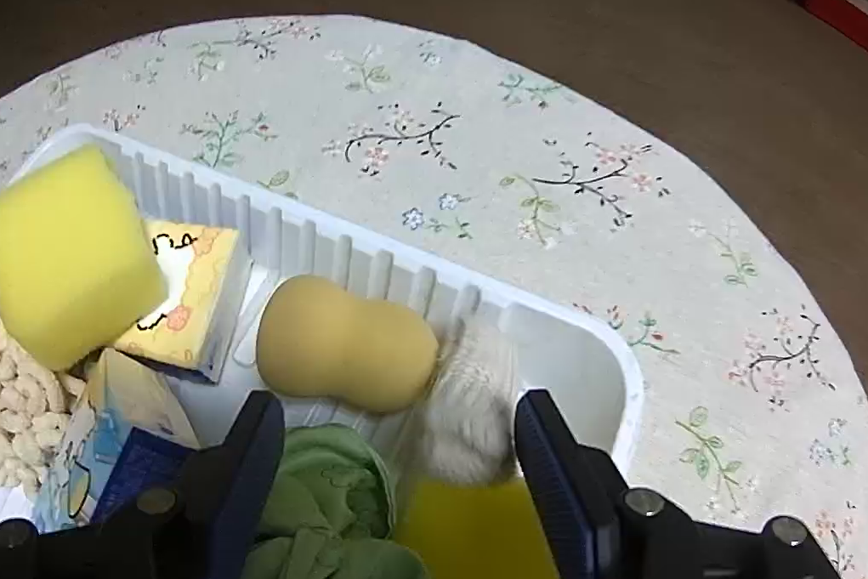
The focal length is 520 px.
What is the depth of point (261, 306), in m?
0.195
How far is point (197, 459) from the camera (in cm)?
8.7
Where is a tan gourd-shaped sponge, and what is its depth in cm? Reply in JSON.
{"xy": [326, 341], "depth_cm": 14.8}
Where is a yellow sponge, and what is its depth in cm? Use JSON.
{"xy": [71, 272], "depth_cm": 13.7}
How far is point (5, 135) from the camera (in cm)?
25.4
